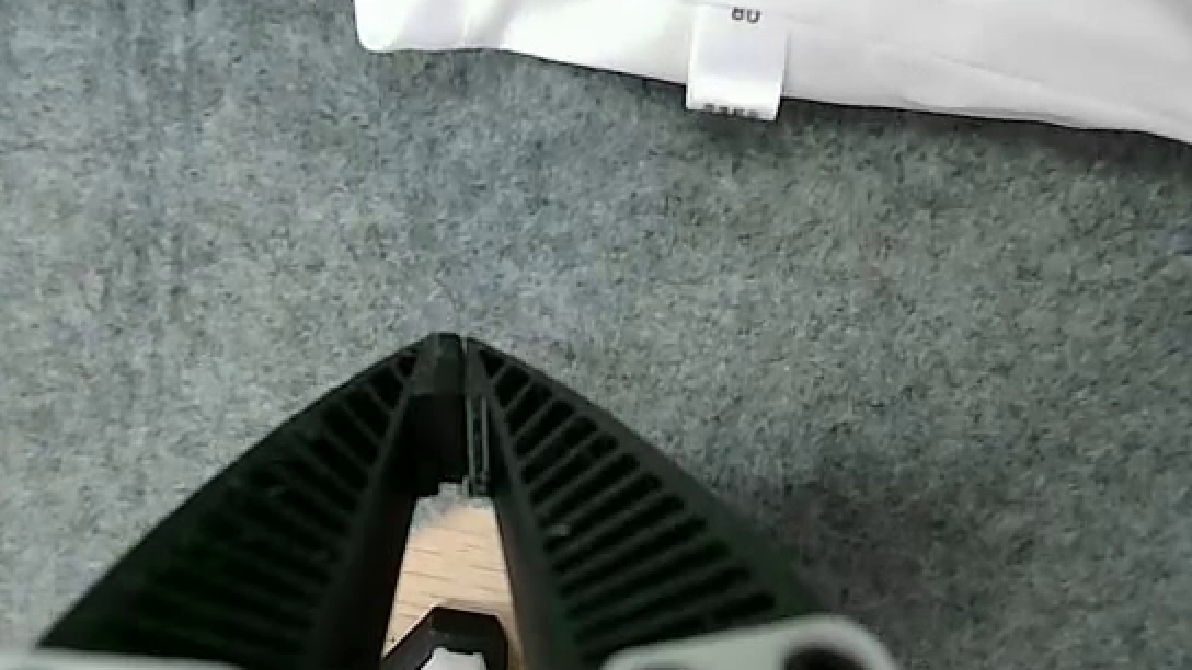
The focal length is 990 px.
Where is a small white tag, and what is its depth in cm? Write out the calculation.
Position in the image: (735, 66)
Endpoints: (731, 111), (743, 9)
Size in the image = sqrt((743 - 731)^2 + (111 - 9)^2) = 103 px
Physical size ≈ 1.7 cm
Distance = focal length * physical size / size in the image = 990 * 1.7 / 103 = 16.3 cm
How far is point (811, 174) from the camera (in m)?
0.176
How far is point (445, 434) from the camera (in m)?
0.120
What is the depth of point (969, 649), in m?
0.204
